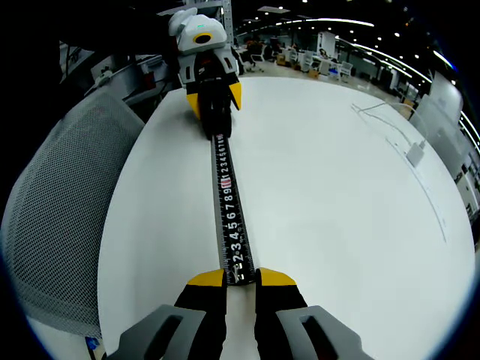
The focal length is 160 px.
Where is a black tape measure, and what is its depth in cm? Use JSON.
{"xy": [238, 266], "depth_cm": 11.8}
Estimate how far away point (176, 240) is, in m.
0.142
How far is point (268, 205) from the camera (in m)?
0.163
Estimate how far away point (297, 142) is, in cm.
22.5
